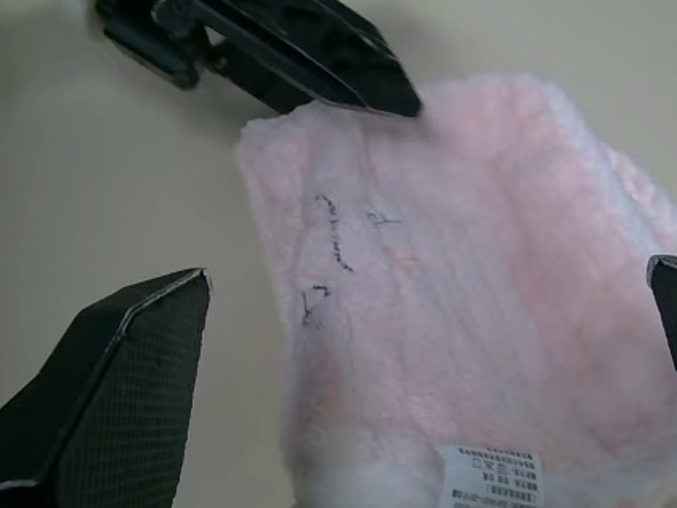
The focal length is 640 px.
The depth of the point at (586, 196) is 17.5 cm.
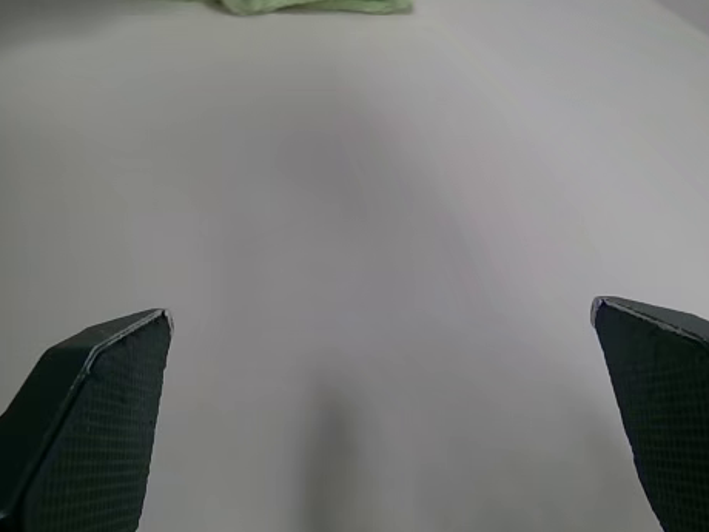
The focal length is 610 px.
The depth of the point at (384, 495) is 16.2 cm.
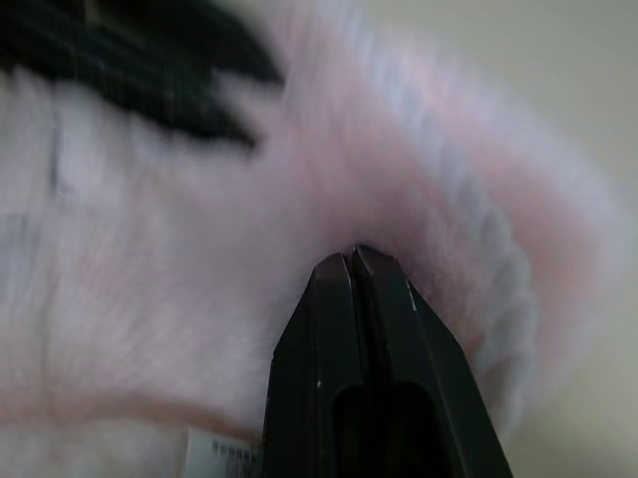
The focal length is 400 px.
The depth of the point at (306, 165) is 9.8 cm.
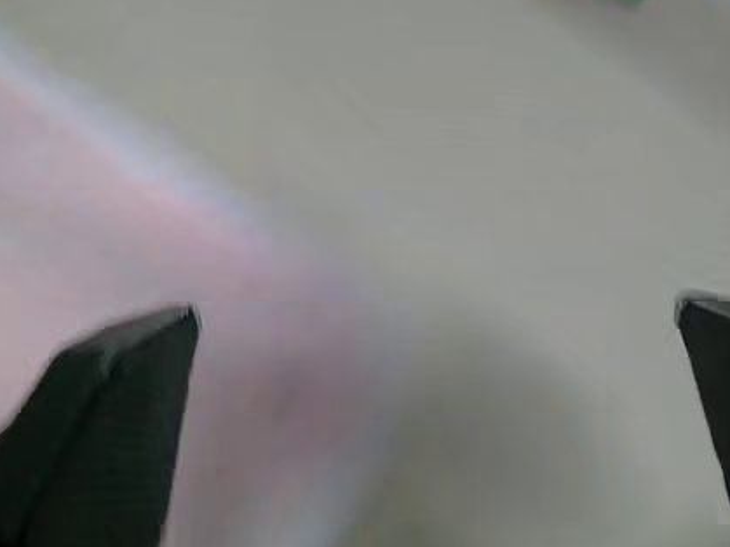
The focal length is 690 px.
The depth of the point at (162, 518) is 8.5 cm.
